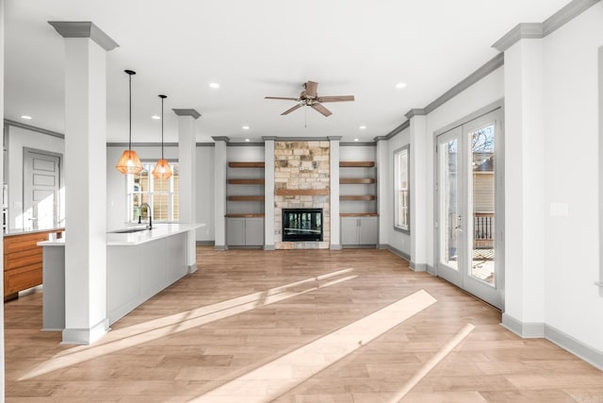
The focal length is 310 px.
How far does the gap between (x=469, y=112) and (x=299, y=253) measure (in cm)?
465

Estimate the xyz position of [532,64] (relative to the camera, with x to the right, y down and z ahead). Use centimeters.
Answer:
(215, -127, 288)

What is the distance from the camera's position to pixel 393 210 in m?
7.52

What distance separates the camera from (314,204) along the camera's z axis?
7.93m

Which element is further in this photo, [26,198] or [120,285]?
[26,198]

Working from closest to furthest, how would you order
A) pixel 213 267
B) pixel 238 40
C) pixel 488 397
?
1. pixel 488 397
2. pixel 238 40
3. pixel 213 267

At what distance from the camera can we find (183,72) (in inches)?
151

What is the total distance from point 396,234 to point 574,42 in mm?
5118

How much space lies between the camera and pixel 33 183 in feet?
21.5

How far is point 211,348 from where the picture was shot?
270cm

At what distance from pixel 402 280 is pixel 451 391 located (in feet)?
9.11

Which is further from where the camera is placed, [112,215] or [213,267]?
[112,215]

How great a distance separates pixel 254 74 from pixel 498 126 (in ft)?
9.65

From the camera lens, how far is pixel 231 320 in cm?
332

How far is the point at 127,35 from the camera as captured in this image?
3.00 metres

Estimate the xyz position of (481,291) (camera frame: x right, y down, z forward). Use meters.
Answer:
(2.25, 1.12, 3.87)

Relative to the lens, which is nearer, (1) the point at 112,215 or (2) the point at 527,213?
(2) the point at 527,213

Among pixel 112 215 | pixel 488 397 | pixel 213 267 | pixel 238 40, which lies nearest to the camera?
pixel 488 397

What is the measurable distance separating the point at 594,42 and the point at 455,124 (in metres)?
1.99

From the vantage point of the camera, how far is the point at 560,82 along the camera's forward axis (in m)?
2.70

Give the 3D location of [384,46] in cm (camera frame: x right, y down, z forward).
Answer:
(87, -162, 324)

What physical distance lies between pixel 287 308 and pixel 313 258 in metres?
3.09

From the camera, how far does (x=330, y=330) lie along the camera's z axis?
120 inches
